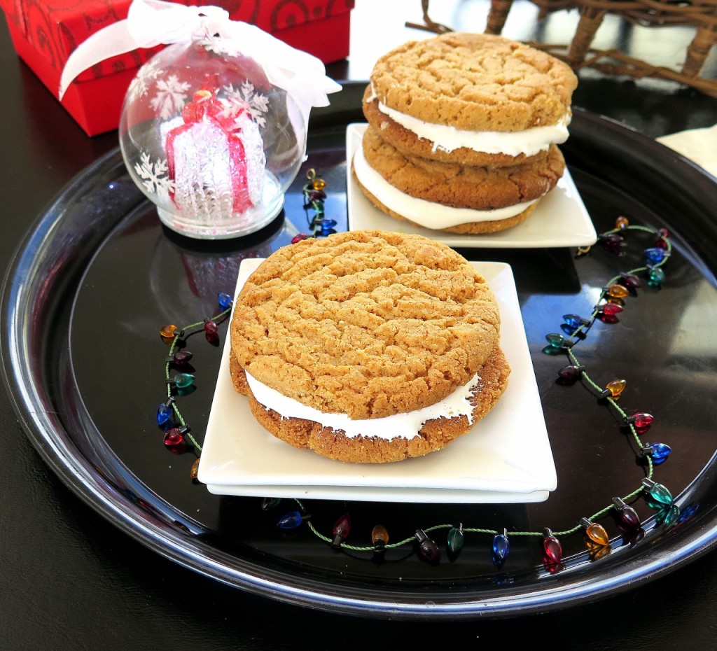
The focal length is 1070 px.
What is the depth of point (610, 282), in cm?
42.0
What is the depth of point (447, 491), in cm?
32.2
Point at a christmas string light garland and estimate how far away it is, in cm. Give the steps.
Position in the image: (566, 378)
Edges: (164, 439), (652, 417)
Span in the image = √((652 − 164)² + (439 − 417)²) = 488 px
Real span ≈ 16.0 cm
Depth = focal length × real span ÷ span in the image = 1070 × 16.0 ÷ 488 = 35.1 cm
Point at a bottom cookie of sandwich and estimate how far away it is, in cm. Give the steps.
Position in the image: (374, 443)
Edges: (267, 430), (495, 404)
Span in the image = √((495 − 267)² + (430 − 404)²) = 229 px
Real span ≈ 6.9 cm
Depth = focal length × real span ÷ span in the image = 1070 × 6.9 ÷ 229 = 32.2 cm
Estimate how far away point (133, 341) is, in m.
0.39
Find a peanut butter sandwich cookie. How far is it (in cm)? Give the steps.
Position in the image: (367, 345)
Edges: (232, 338), (503, 355)
Span in the image = √((503 − 232)² + (355 − 338)²) = 272 px
Real span ≈ 8.4 cm
Depth = focal length × real span ÷ span in the image = 1070 × 8.4 ÷ 272 = 33.0 cm
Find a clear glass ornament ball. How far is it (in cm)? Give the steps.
Position in the image: (211, 140)
Edges: (171, 45), (251, 232)
Span in the image = √((251 − 171)² + (232 − 45)²) = 203 px
Real span ≈ 8.0 cm
Depth = focal length × real span ÷ span in the image = 1070 × 8.0 ÷ 203 = 42.2 cm
